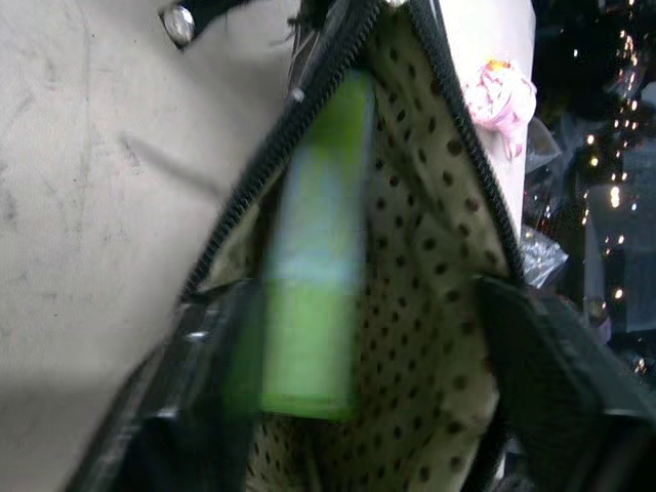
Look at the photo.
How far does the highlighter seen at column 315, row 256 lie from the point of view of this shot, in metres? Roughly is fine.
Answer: ~0.11 m.
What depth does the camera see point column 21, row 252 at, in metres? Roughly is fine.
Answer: ~0.11 m.
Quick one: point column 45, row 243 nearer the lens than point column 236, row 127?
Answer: Yep.
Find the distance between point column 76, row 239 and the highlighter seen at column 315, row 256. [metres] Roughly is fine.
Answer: ~0.08 m.
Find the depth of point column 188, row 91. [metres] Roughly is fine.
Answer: ~0.16 m.
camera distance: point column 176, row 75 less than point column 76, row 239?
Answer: Nope.
